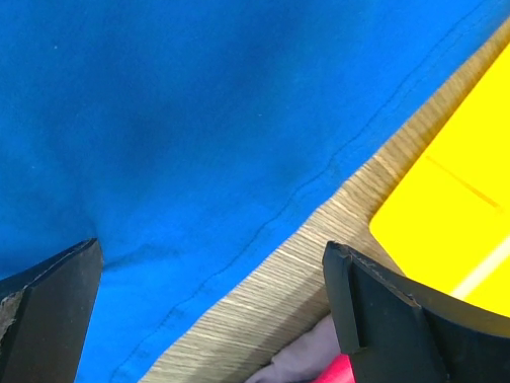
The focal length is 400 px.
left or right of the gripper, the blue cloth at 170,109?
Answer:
left
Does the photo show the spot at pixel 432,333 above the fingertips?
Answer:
no
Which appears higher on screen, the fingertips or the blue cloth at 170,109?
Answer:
the blue cloth at 170,109
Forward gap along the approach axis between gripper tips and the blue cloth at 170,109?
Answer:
2.7 cm
